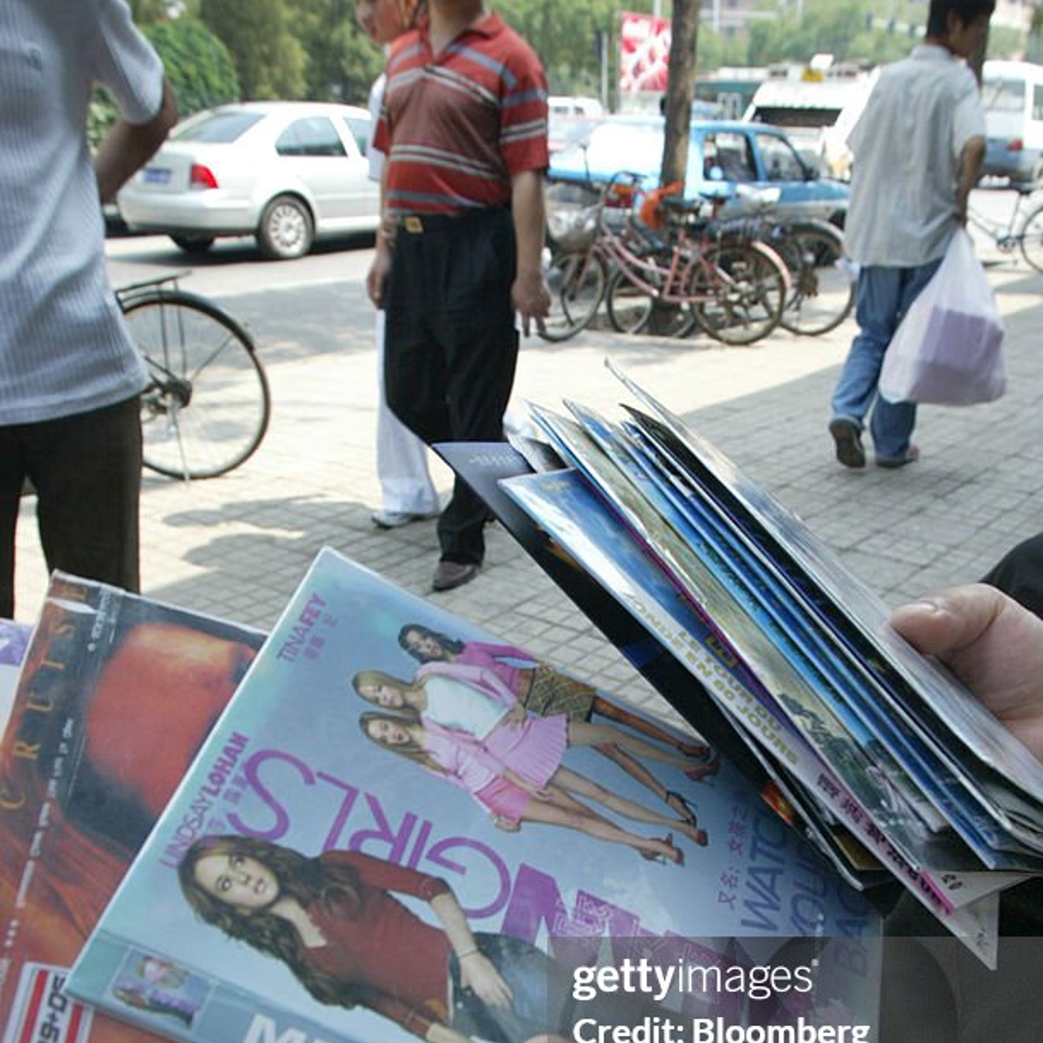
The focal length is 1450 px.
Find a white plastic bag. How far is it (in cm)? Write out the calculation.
Location: (949, 337)
Opposite edges: (932, 403), (968, 237)
Apparent span = sqrt((968 - 932)^2 + (403 - 237)^2) = 170 px
Actual span ≈ 53.1 cm
Depth = focal length * actual span / apparent span = 1450 * 53.1 / 170 = 452.9 cm
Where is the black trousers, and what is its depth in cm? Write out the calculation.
Location: (453, 347)
Opposite edges: (453, 223), (453, 561)
Apparent span = 561 - 223 = 338 px
Actual span ≈ 85.7 cm
Depth = focal length * actual span / apparent span = 1450 * 85.7 / 338 = 367.6 cm
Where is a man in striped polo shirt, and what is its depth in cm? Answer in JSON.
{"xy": [457, 203], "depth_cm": 355.9}
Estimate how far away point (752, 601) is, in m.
1.351
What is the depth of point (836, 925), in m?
1.377
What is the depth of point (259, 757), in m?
1.304
